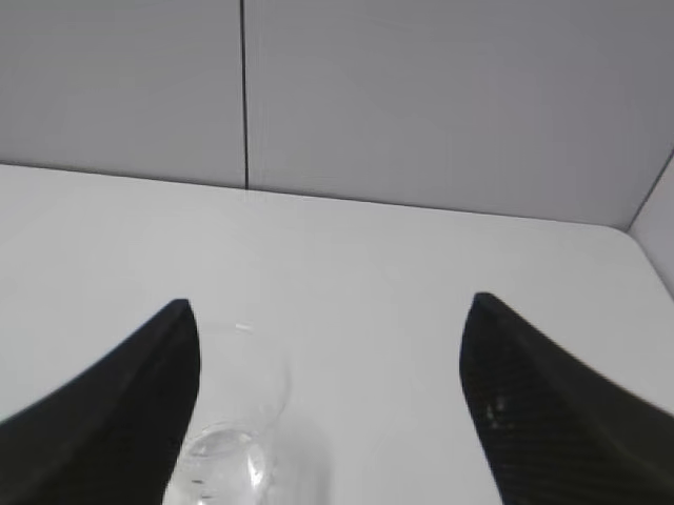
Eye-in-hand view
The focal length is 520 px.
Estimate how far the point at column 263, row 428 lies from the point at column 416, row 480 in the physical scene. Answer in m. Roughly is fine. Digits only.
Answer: 0.10
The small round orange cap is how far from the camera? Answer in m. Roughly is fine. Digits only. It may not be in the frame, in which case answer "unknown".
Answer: unknown
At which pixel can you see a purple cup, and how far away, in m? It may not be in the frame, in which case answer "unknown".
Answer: unknown
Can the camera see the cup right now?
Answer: Yes
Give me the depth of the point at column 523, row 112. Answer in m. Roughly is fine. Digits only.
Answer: 0.46
